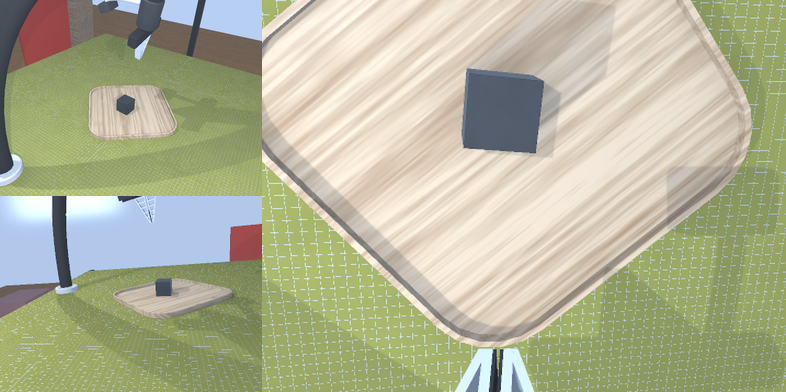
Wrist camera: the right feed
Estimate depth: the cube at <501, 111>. 30.4 centimetres.
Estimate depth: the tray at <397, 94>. 33.7 centimetres.
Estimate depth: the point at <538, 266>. 39.8 centimetres.
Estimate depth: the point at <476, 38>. 33.2 centimetres.
